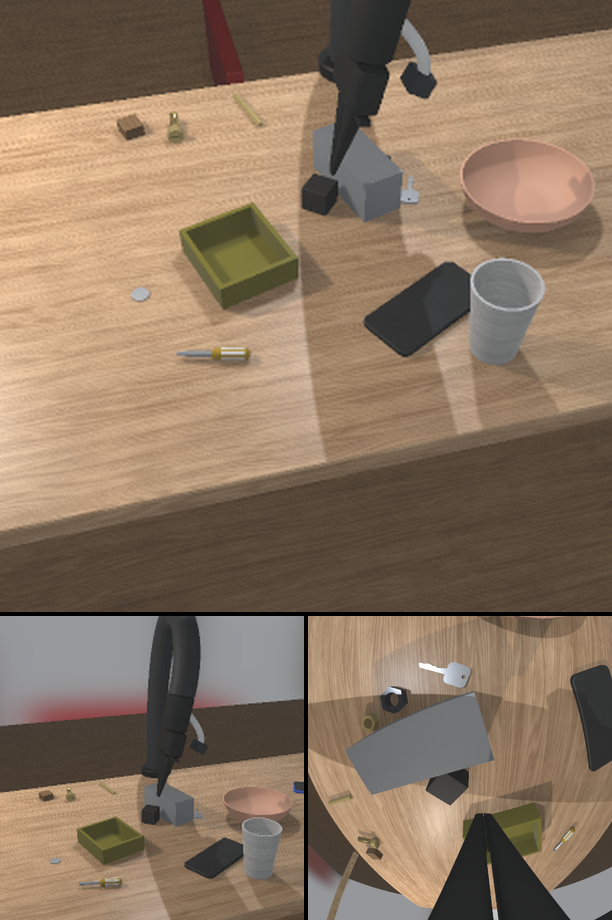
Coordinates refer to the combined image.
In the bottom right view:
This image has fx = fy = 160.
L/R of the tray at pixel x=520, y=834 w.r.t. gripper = right
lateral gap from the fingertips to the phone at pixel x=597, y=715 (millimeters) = right by 149
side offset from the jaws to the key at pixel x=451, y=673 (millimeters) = left by 29
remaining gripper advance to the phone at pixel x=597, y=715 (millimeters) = 51
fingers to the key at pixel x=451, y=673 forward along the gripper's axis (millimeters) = 48
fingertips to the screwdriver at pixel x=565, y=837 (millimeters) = 245
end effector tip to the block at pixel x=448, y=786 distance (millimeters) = 56
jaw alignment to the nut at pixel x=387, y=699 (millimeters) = left by 99 / up by 102
